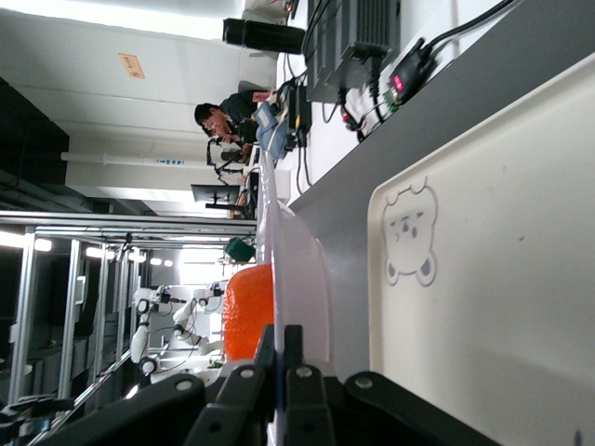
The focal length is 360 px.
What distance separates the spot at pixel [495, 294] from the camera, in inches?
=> About 9.3 in
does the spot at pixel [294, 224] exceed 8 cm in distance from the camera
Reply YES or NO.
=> YES
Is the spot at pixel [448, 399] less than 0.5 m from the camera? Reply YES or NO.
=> YES
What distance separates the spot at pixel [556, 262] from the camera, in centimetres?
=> About 19.5 cm
